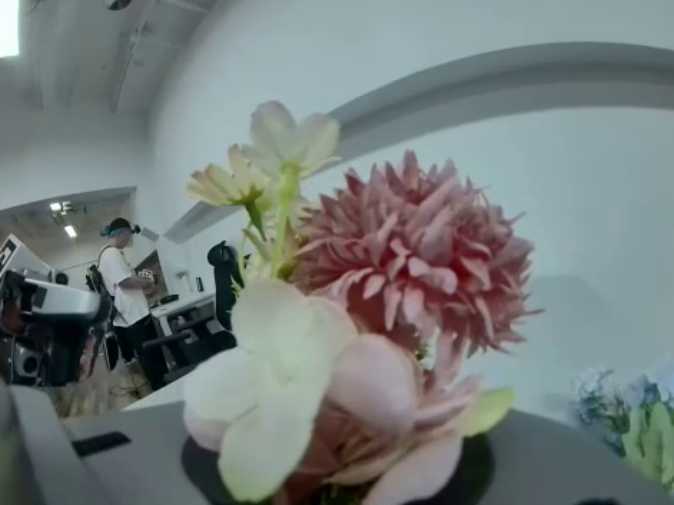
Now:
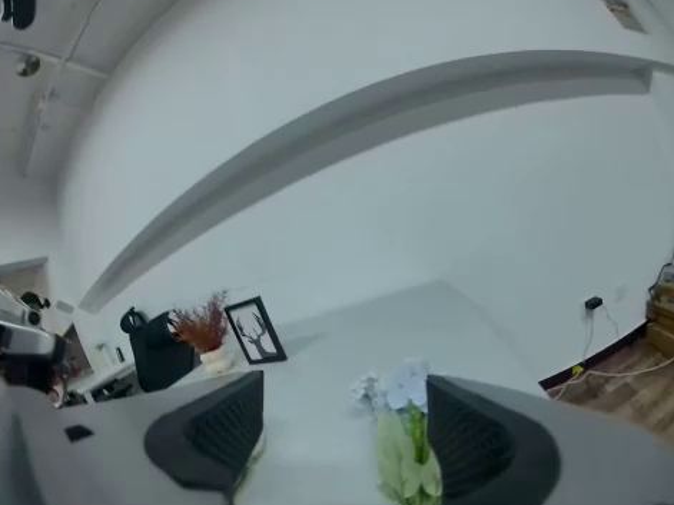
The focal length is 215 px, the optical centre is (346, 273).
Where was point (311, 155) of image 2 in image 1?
[459, 105]
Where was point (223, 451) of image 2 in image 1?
on the gripper
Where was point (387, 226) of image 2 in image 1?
[534, 202]
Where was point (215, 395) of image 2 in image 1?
on the gripper
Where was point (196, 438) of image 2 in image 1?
on the gripper
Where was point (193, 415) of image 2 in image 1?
on the gripper
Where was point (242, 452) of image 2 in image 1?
on the gripper
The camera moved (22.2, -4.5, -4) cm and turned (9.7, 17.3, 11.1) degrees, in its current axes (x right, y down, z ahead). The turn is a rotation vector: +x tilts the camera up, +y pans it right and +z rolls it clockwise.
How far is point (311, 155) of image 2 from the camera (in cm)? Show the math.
Same point in image 1: (459, 105)
Lens distortion: too large to triangulate
Depth by eye ≈ 80.5 cm
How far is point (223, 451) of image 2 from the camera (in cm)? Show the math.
Same point in image 1: it moves with the camera, so can't triangulate
Depth by eye ≈ 5.4 cm
